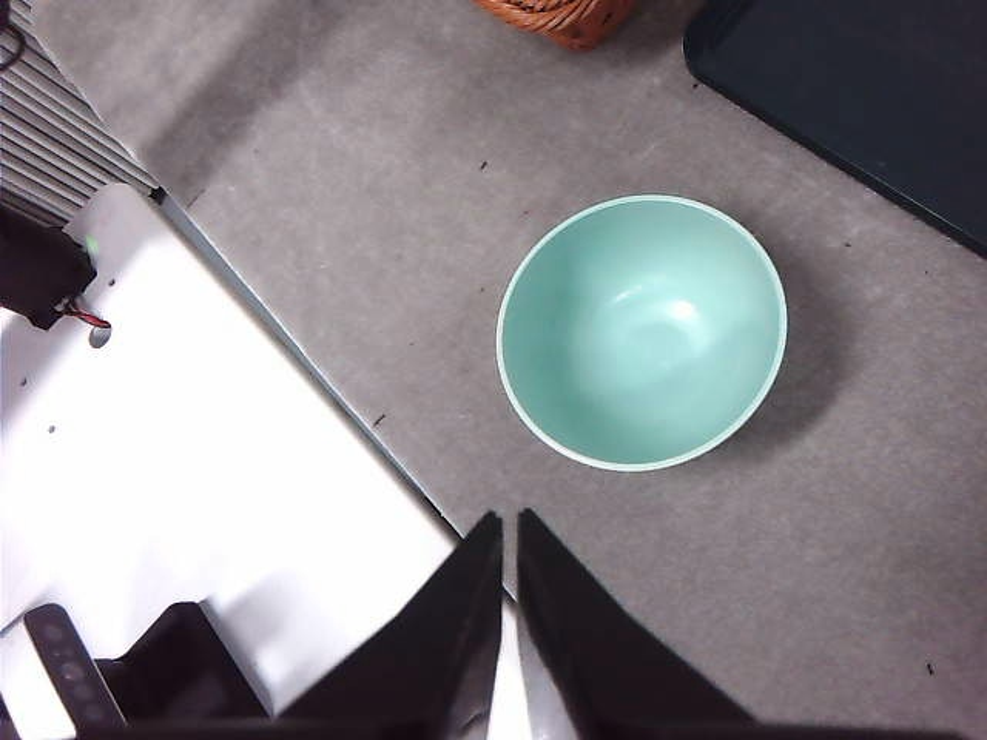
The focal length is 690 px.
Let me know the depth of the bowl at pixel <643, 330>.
33.8 cm.
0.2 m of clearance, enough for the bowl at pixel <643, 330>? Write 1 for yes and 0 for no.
1
